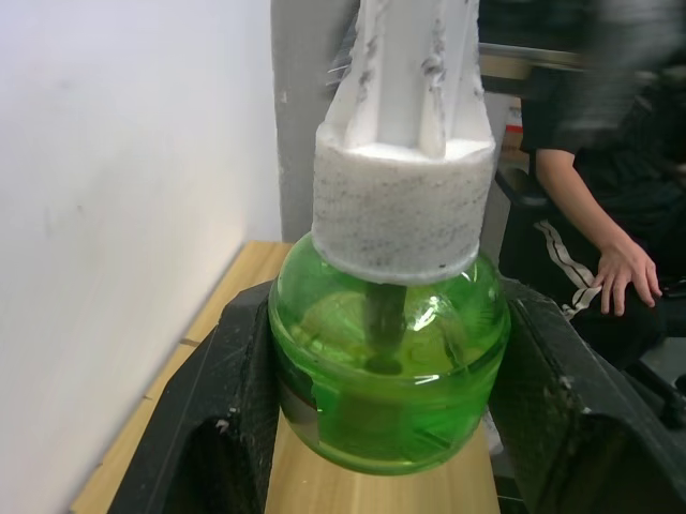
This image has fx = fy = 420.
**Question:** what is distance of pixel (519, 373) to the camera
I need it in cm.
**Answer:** 7.0 centimetres

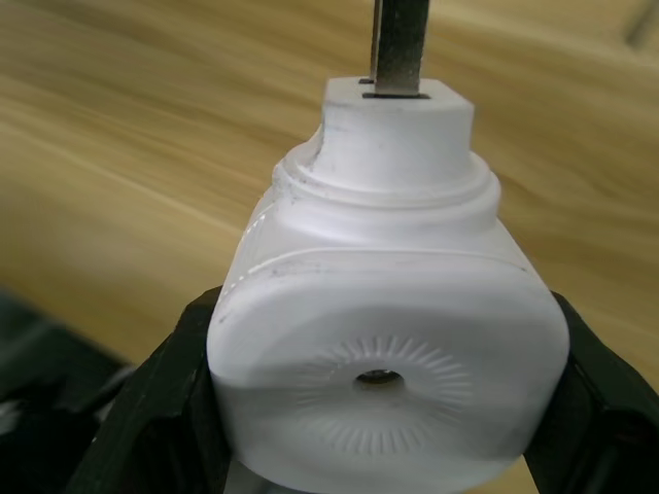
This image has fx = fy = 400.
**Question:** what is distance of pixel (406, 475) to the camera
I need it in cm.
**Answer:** 7.6 centimetres

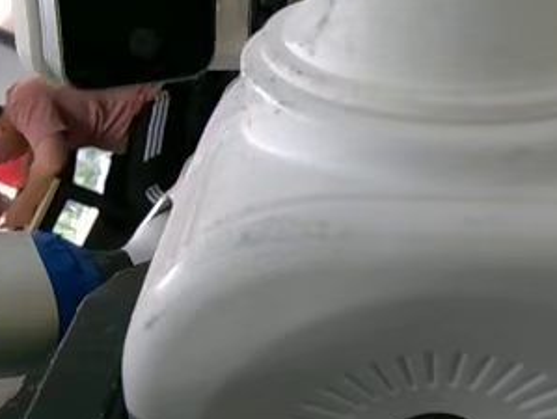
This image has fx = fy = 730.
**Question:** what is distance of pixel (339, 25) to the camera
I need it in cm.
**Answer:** 6.2 centimetres

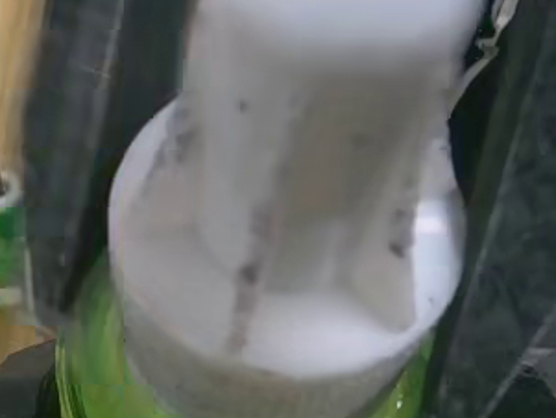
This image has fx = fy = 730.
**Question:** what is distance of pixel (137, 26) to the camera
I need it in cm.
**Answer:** 6.5 centimetres

